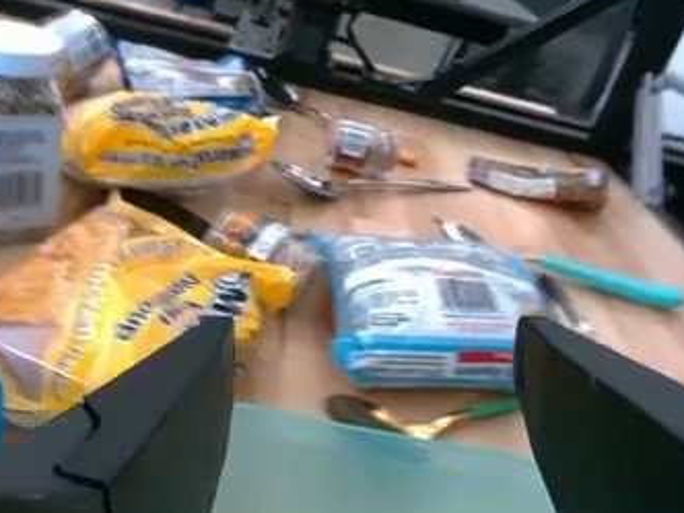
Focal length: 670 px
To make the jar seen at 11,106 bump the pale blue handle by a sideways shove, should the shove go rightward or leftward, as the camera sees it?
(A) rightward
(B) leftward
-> (A)
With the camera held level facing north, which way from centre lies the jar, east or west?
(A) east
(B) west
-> (B)
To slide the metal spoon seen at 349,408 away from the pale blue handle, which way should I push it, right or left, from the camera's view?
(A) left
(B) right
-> (A)
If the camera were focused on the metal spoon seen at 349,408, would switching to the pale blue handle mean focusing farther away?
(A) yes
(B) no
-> (A)
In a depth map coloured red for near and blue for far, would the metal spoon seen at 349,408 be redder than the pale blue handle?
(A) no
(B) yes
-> (B)
